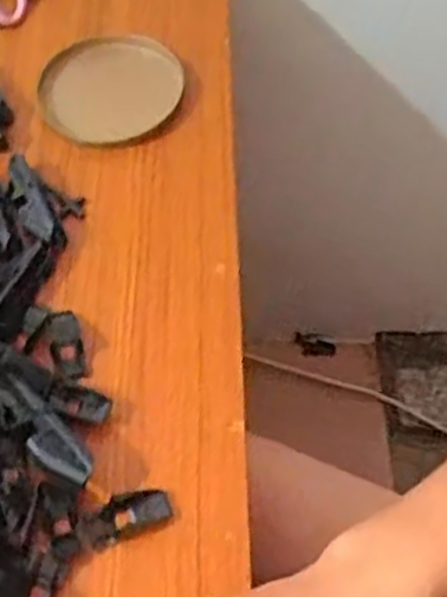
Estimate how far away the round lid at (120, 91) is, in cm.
54.2
